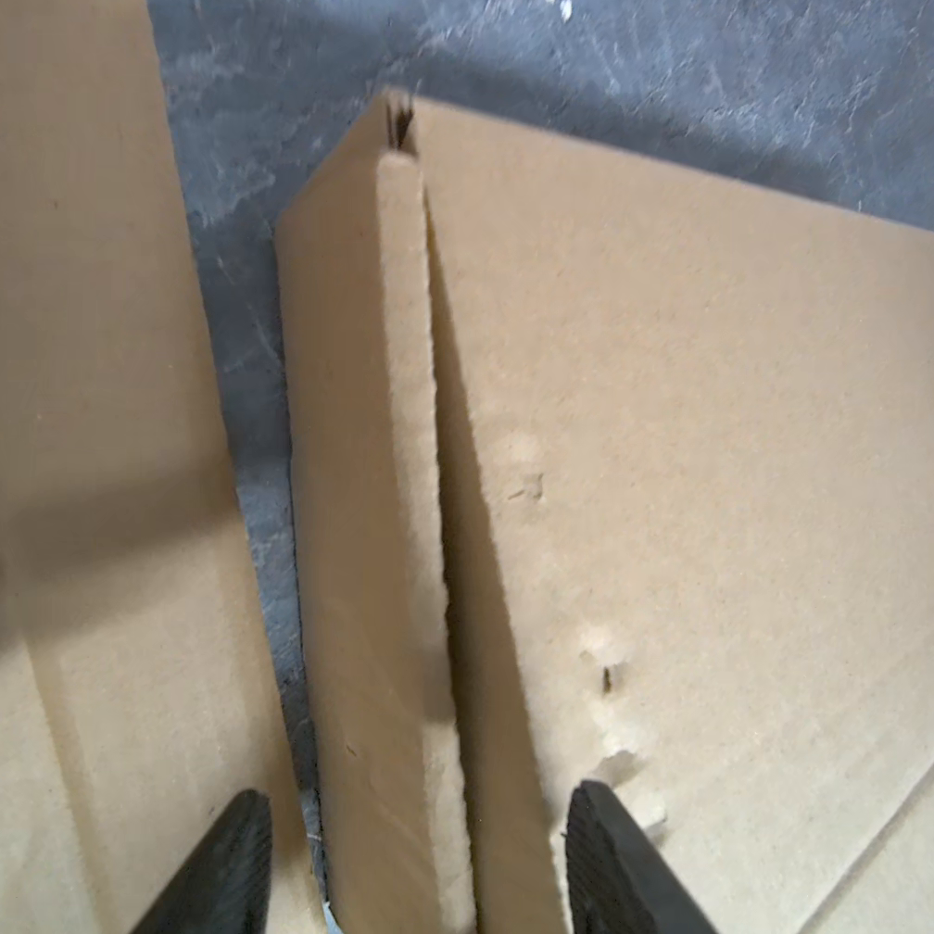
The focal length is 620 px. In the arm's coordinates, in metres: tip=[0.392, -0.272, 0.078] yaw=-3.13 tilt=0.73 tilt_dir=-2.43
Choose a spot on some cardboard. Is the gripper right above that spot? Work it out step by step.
Cardboard: pixel (722, 549)
Going straight down, the gripper lands at: (263, 699)
Gap right in the image ~ 0.083 m
Gap up in the image ~ 0.033 m
Image right, in the arm's axes = (cos(yaw), sin(yaw)) = (cos(-3.13), sin(-3.13)) = (-1.000, -0.012)
Image up, in the arm's axes = (-sin(yaw), cos(yaw)) = (0.012, -1.000)
Move = gap right * image right + gap up * image up = 0.083 * (-1.000, -0.012) + 0.033 * (0.012, -1.000) = (-0.083, -0.034) m
Goal = tip + move = (0.392, -0.272) + (-0.083, -0.034) = (0.309, -0.306) m
Length of the move = sqrt((-0.083)**2 + (-0.034)**2) = 0.090 m
Lined up (within 0.02 m)? 0.090 >= 0.02, so no
